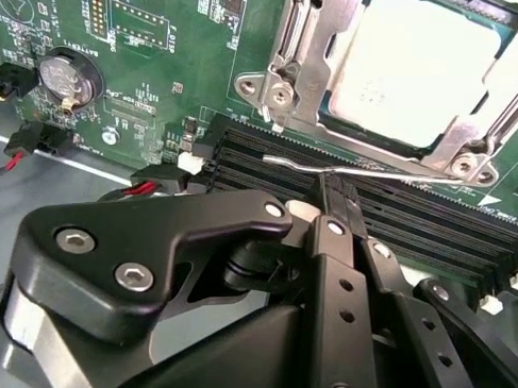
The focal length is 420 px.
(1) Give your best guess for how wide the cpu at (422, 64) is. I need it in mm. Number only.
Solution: 44
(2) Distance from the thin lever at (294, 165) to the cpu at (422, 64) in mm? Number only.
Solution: 61
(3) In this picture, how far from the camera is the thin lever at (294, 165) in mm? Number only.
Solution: 165
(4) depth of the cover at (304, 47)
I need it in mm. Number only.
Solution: 128
